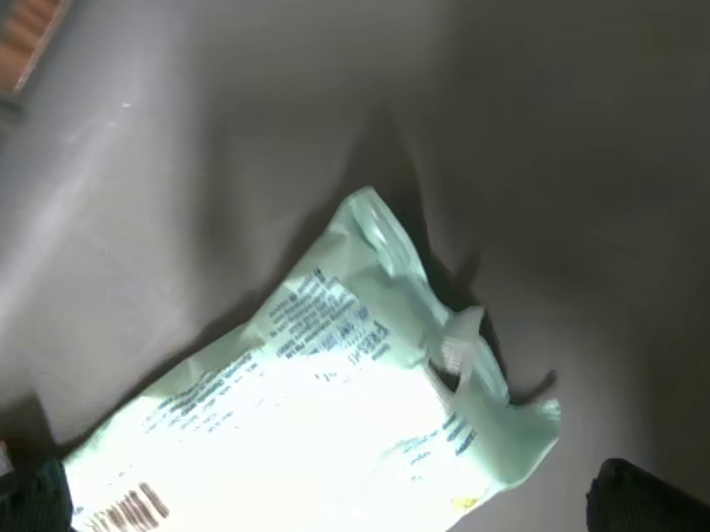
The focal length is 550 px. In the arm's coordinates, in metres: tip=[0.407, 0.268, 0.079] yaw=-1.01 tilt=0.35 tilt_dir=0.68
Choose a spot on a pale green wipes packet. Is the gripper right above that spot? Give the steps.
Pale green wipes packet: pixel (298, 457)
Where the gripper would land: (328, 412)
Error right in the image ≈ -0.007 m
Error up in the image ≈ -0.013 m
Image right, in the arm's axes = (cos(yaw), sin(yaw)) = (cos(-1.01), sin(-1.01)) = (0.532, -0.847)
Image up, in the arm's axes = (-sin(yaw), cos(yaw)) = (0.847, 0.532)
Move = error right × image right + error up × image up = -0.007 × (0.532, -0.847) + (-0.013) × (0.847, 0.532) = (-0.015, -0.001) m
New position = tip + move = (0.407, 0.268) + (-0.015, -0.001) = (0.392, 0.267) m
Length of the move = √((-0.015)² + (-0.001)²) = 0.015 m
Lined up (within 0.02 m)? 0.015 < 0.02, so yes
